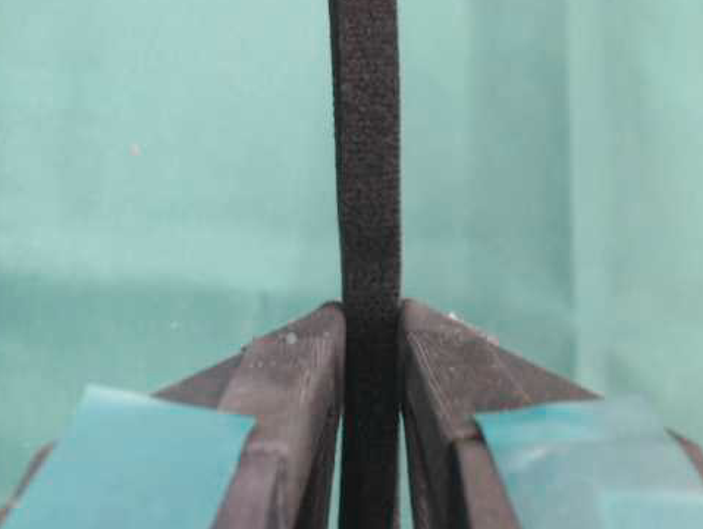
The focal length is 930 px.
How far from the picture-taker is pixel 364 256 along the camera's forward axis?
14.4 centimetres

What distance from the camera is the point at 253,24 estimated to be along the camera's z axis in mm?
394

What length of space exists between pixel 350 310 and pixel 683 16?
1.080 feet

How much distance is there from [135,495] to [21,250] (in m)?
0.28

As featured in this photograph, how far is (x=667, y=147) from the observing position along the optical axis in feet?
1.25

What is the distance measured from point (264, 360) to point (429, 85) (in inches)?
11.32

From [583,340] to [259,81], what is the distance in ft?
0.54

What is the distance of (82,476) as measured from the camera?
76 millimetres

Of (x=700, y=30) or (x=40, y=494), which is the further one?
(x=700, y=30)

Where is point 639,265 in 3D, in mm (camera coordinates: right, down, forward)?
(109, 0, 355)

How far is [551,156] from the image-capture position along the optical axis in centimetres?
37.4

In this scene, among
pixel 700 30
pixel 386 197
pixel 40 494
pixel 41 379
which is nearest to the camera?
pixel 40 494

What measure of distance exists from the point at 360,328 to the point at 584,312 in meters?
0.21

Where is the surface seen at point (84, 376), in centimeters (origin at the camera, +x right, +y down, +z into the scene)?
(-9.2, 3.9, 32.0)

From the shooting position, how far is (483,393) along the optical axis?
0.10 metres

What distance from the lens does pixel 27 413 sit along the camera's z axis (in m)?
0.31

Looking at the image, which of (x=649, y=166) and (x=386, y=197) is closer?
(x=386, y=197)

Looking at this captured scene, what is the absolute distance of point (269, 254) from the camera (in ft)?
1.14

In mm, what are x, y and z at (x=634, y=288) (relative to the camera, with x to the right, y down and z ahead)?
(106, 9, 350)

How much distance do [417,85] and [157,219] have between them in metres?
0.12

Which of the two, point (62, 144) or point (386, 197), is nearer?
point (386, 197)

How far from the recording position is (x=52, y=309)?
330mm

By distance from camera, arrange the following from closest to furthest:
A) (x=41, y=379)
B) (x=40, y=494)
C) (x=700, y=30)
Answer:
1. (x=40, y=494)
2. (x=41, y=379)
3. (x=700, y=30)
